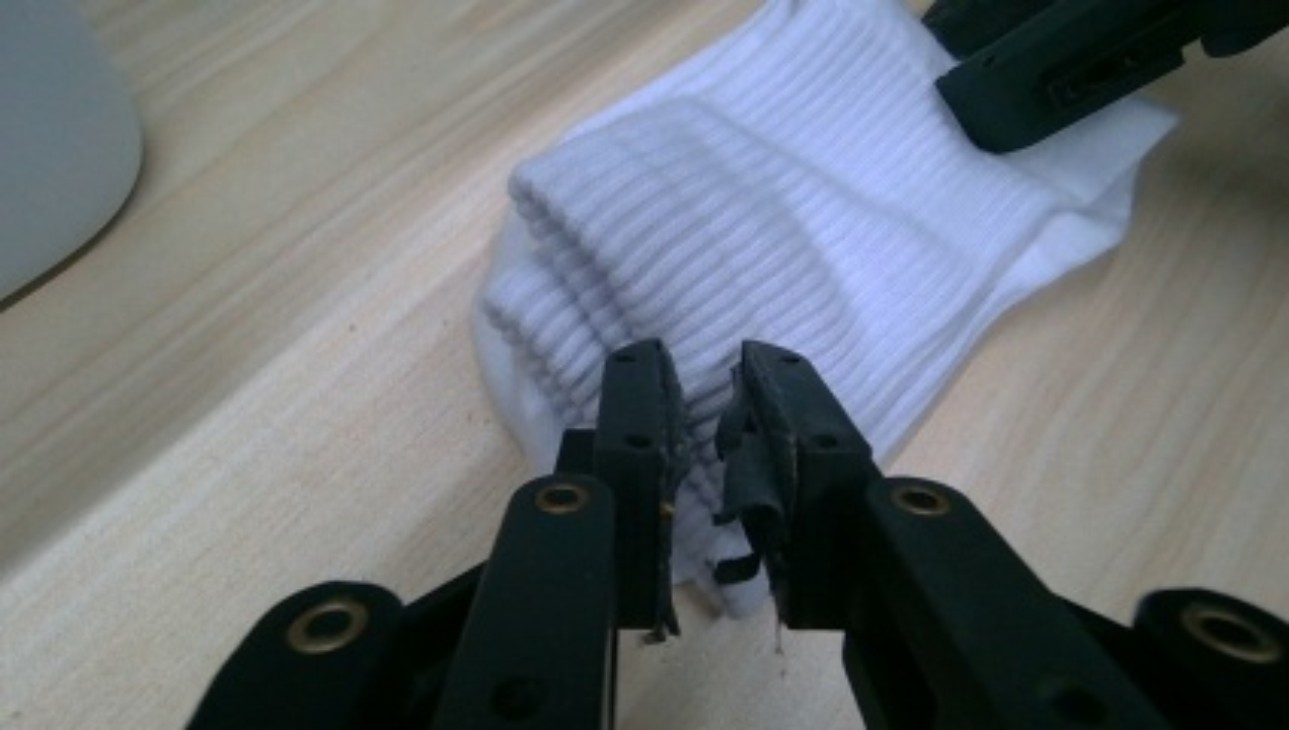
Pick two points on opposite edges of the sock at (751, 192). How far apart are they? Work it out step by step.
Actual size ≈ 9.0 cm
Edge pixels: (643, 86), (946, 384)
Size in the image = sqrt((946 - 643)^2 + (384 - 86)^2) = 425 px
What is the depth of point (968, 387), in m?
0.145
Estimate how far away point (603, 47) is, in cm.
16.6
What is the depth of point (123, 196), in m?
0.129
